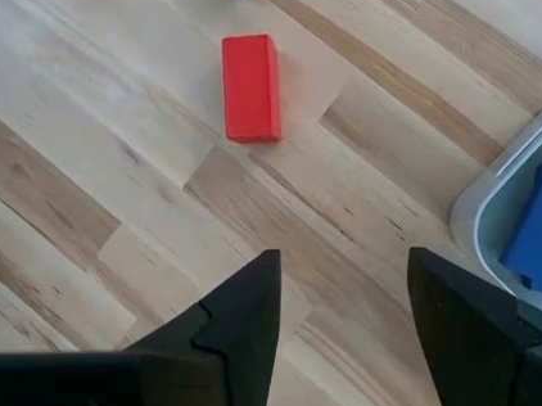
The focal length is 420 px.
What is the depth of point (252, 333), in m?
0.073
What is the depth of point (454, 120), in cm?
27.0
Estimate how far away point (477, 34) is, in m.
0.269
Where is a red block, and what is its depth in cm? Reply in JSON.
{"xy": [248, 86], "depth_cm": 24.7}
